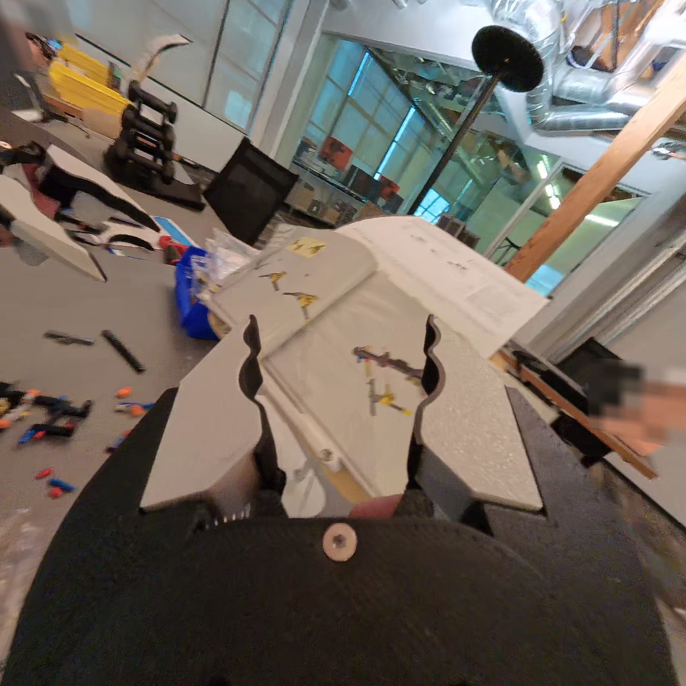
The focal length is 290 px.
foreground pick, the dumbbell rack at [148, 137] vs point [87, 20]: the dumbbell rack at [148, 137]
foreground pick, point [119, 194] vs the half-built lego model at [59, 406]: point [119, 194]
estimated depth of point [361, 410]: 0.305 meters
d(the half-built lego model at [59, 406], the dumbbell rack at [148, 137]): 1.117 meters
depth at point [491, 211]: 3.922 meters
